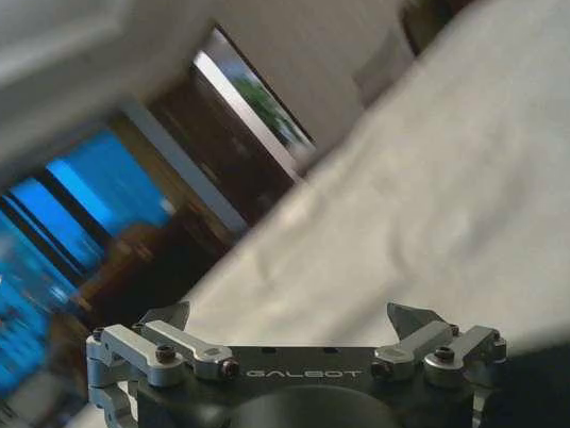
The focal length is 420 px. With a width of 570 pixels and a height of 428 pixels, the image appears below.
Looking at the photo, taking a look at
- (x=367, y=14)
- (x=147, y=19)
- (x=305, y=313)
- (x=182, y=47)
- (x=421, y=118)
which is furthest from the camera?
(x=182, y=47)

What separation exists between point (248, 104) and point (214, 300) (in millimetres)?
4988

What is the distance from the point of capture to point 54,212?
151.94 inches

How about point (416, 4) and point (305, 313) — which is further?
point (416, 4)

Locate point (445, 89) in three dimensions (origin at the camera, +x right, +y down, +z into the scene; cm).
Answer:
(27.2, -21.1, 71.5)

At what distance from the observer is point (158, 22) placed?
4.215 metres

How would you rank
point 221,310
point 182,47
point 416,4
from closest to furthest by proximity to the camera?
point 221,310
point 416,4
point 182,47

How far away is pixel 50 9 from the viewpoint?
297.9 cm

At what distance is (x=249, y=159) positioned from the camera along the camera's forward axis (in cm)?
506.8

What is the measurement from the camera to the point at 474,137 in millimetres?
409

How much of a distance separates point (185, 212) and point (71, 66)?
1830 millimetres

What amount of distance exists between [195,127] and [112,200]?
128.0 centimetres

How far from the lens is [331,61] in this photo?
3.976 metres

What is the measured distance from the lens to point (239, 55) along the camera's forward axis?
431.7 cm

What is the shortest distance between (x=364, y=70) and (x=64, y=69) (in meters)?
2.699

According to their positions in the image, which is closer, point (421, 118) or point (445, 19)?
point (421, 118)

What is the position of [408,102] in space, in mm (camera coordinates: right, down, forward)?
(244, -219, 829)

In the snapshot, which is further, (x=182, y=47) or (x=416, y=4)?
(x=182, y=47)

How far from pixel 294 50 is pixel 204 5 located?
3.640 ft

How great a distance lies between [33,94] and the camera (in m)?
3.534

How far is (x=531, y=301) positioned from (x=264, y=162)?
500.1cm

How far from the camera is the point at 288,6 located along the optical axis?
152.63 inches

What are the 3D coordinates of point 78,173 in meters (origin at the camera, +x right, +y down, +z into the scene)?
(-2.149, -0.425, 4.233)
